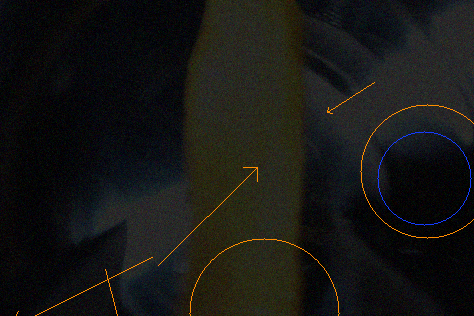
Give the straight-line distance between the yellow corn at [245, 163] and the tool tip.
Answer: 2 cm.
